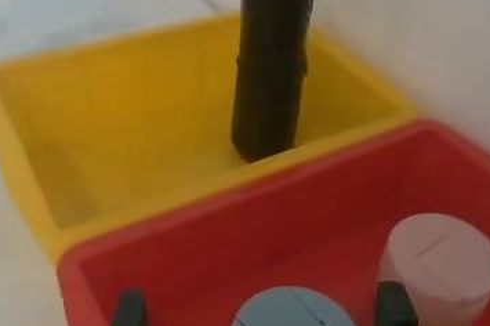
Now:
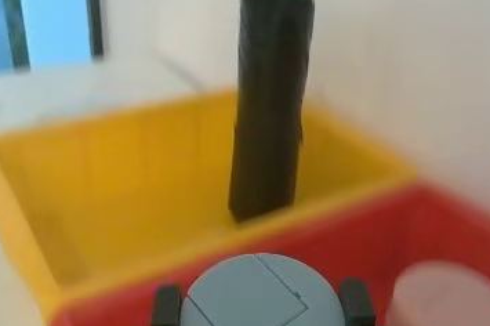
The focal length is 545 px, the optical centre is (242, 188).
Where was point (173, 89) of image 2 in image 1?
[182, 5]
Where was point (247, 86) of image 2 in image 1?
[250, 19]
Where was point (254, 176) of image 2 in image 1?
[256, 110]
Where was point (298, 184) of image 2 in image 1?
[301, 120]
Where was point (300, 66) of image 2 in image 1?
[305, 0]
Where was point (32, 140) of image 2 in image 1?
[33, 69]
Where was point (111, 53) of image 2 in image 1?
out of view
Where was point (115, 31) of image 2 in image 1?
out of view
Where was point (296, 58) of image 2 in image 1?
out of view
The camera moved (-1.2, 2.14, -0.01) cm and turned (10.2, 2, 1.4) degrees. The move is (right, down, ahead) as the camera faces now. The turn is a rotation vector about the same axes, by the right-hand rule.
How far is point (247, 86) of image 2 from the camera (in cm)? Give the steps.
Match in image 1: (250, 19)
Lens distortion: small
Corrected for the turn = (250, 19) rotated by (-10.2, -2, -1.4) degrees = (228, 121)
Disparity in y = 121 - 86 = 35 px
Pixels from centre = 121 - 188 = -67 px
Depth = (focal length * move down - pixels from centre * move ahead) / disparity = (545 * 2.14 - (-67) * (-0.01)) / 35 = (1166.3 - 0.67) / 35 = 1165.63 / 35 = 33.3 cm
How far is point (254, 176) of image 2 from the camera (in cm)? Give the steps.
Match in image 1: (256, 110)
Lens distortion: small
Corrected for the turn = (256, 110) rotated by (-10.2, -2, -1.4) degrees = (236, 207)
Disparity in y = 207 - 176 = 31 px
Pixels from centre = 207 - 188 = 19 px
Depth = (focal length * move down - pixels from centre * move ahead) / disparity = (545 * 2.14 - 19 * (-0.01)) / 31 = (1166.3 - (-0.19)) / 31 = 1166.49 / 31 = 37.6 cm
